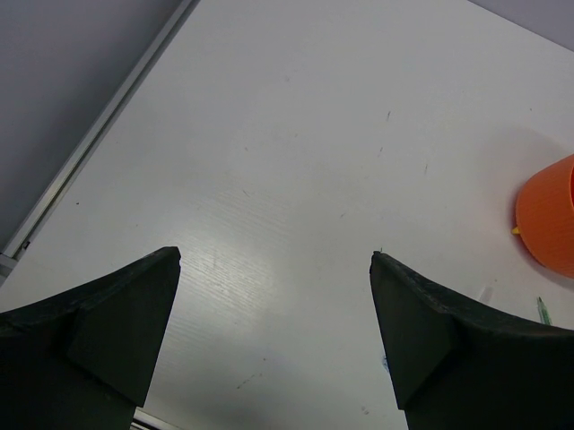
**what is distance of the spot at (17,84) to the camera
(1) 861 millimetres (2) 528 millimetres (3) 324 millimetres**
3

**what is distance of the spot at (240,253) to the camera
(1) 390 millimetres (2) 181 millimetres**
1

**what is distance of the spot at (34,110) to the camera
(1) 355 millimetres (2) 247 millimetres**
1

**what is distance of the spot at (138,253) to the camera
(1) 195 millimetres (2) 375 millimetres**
2

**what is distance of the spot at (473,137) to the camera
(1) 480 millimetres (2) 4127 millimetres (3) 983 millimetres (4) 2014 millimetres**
1

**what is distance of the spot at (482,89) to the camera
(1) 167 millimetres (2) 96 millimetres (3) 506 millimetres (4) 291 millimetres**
3

